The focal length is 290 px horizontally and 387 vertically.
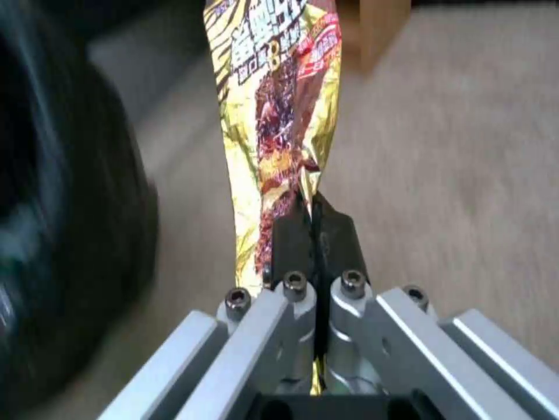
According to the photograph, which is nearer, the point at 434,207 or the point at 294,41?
the point at 294,41

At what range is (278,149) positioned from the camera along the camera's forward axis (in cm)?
13.9

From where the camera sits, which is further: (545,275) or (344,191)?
(344,191)

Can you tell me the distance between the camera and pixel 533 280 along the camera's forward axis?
322mm

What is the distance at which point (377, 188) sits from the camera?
457 mm

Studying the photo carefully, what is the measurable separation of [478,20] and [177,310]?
83.0 centimetres

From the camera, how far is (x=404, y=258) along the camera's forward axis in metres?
0.374

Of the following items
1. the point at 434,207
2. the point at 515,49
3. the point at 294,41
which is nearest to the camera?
the point at 294,41

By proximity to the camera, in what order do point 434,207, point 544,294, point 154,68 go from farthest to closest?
point 154,68, point 434,207, point 544,294

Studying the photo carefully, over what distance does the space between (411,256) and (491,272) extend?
0.088 m

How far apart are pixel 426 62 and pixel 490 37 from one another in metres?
0.149

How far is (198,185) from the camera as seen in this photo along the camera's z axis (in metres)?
0.568

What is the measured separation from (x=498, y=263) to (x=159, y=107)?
0.830 metres

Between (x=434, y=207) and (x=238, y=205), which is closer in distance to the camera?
(x=238, y=205)

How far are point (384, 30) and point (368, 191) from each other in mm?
395

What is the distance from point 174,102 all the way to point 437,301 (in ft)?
2.500

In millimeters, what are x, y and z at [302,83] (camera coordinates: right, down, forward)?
(11, -46, 136)

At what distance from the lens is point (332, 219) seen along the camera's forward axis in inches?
4.78

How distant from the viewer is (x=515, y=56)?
22.63 inches

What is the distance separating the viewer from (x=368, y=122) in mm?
561

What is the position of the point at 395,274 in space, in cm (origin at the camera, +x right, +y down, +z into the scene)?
(14.8, 6.0, 36.4)

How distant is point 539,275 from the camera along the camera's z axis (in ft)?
1.063

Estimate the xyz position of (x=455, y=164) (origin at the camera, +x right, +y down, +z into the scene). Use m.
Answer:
(0.276, -0.055, 0.448)
